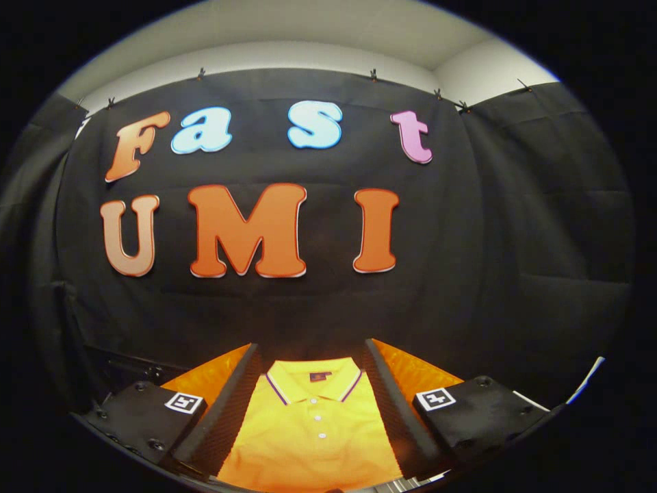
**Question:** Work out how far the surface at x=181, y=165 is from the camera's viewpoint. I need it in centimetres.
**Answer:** Estimated at 60.9 centimetres.

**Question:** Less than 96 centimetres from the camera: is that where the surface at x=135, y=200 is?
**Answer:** yes

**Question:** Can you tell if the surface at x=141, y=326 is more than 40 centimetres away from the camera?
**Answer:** yes

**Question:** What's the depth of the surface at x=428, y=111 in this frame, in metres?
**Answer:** Somewhere near 0.838 metres.

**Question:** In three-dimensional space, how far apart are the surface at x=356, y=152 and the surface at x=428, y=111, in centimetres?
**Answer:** Just about 58.5 centimetres.

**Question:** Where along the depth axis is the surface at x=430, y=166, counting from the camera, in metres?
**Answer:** 0.842 metres, roughly.

